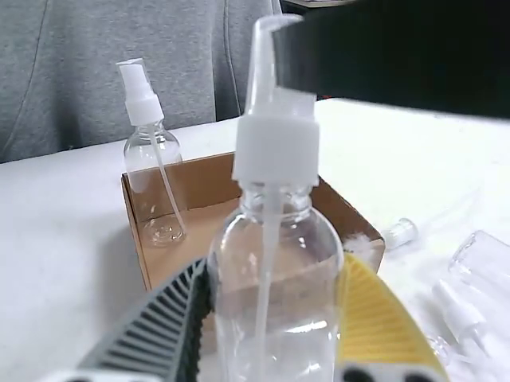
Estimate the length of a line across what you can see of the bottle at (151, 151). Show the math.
Actual span: about 4.0 cm
Edges: (124, 155), (180, 147)
Apparent span = sqrt((180 - 124)^2 + (155 - 147)^2) = 57 px
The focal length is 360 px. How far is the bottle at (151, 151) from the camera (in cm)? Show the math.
Distance from the camera = focal length * actual span / apparent span = 360 * 4.0 / 57 = 25.3 cm
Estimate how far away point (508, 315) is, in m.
0.253
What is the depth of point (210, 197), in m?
0.345
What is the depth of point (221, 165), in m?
0.332
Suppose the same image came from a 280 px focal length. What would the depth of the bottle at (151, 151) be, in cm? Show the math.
Distance from the camera = focal length * actual span / apparent span = 280 * 4.0 / 57 = 19.6 cm
